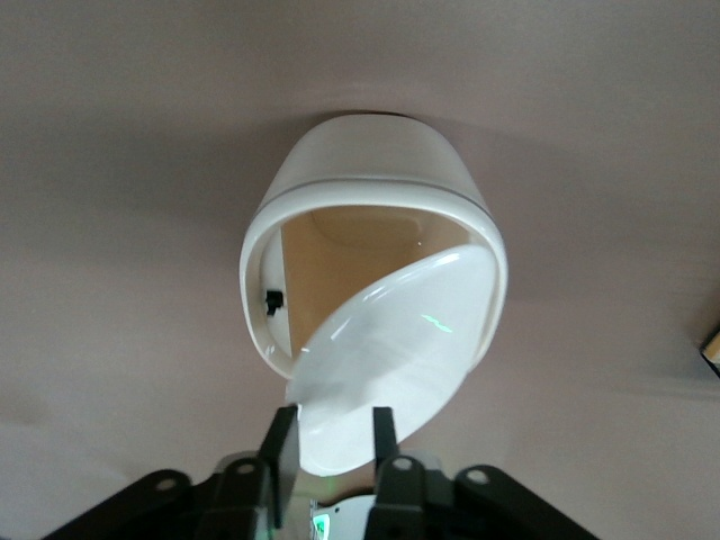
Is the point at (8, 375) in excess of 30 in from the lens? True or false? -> false
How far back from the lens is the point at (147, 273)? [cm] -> 37.8 cm
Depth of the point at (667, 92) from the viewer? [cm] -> 27.7 cm
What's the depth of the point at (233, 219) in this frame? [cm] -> 34.3 cm
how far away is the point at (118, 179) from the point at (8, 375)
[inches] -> 12.0 in
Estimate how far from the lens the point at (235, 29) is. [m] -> 0.264 m
